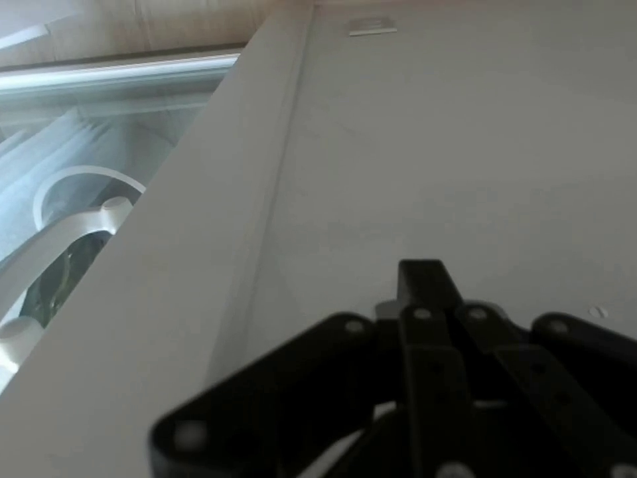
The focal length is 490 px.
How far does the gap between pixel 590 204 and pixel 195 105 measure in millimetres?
1113

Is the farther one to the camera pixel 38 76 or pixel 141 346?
pixel 38 76

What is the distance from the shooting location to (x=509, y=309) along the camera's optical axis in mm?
201

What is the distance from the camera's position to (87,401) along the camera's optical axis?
17.2 cm

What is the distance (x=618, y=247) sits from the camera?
0.228m

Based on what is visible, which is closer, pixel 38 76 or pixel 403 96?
pixel 403 96

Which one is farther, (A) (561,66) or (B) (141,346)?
(A) (561,66)

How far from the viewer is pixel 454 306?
0.432ft

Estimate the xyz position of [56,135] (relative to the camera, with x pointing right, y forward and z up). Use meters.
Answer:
(-0.625, 1.180, 0.246)

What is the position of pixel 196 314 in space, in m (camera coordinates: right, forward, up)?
(-0.051, 0.207, -0.032)

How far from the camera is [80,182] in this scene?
1194mm

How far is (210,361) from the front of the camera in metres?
0.184

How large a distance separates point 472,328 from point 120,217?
323mm

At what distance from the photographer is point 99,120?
125.2 cm

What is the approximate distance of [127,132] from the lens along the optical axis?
4.173 ft

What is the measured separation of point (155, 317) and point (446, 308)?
0.129 meters

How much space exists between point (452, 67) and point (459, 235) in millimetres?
325

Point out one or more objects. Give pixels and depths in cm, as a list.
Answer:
- screw [599, 312]: 19.2 cm
